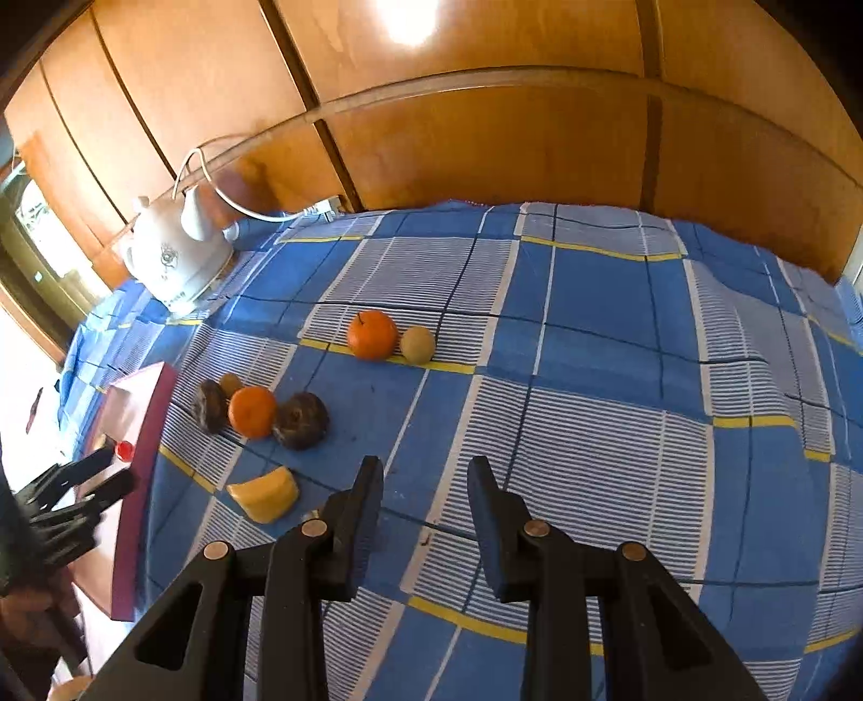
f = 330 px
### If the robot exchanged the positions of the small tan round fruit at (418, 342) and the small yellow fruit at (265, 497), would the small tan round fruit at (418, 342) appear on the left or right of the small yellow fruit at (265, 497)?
left

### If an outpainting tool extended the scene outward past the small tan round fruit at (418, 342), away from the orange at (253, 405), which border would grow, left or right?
right

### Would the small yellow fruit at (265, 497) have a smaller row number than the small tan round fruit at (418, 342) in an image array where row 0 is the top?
no

